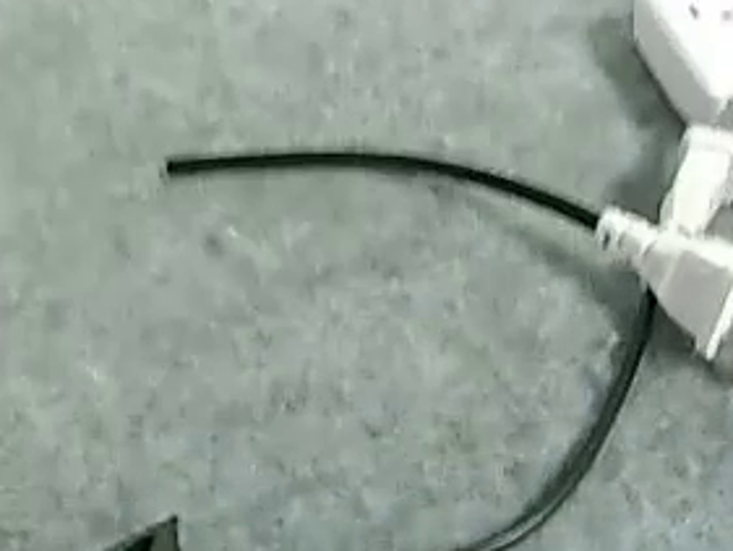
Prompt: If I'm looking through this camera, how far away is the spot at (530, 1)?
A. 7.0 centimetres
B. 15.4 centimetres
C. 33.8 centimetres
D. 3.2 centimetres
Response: C.

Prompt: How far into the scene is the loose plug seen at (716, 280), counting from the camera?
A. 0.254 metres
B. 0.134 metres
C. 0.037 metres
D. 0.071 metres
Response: A.

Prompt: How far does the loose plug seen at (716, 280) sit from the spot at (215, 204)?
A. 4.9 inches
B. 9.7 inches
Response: A.

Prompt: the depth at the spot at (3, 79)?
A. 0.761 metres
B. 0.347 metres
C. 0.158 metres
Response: B.

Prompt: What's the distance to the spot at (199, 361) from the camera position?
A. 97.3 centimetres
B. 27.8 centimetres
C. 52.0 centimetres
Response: B.

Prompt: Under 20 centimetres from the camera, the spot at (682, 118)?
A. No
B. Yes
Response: A.

